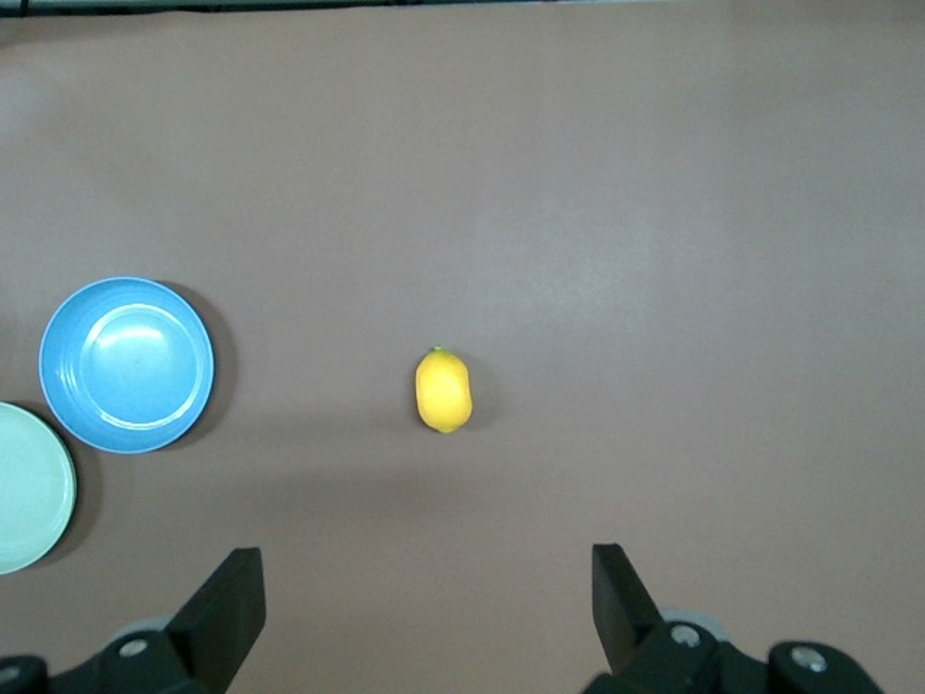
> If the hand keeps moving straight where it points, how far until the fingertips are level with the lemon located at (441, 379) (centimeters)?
42.0 centimeters
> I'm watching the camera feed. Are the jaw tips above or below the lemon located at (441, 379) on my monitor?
Below
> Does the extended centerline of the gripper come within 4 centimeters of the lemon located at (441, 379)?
Yes
